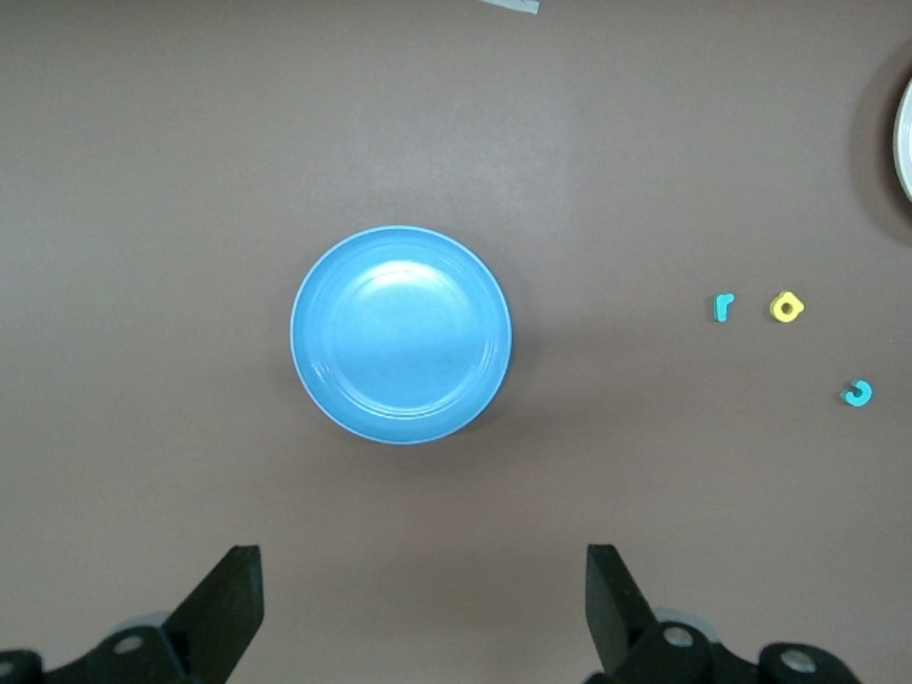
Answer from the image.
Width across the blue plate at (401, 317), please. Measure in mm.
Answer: About 199 mm.
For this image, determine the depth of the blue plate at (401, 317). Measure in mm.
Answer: The camera is 513 mm from the blue plate at (401, 317).
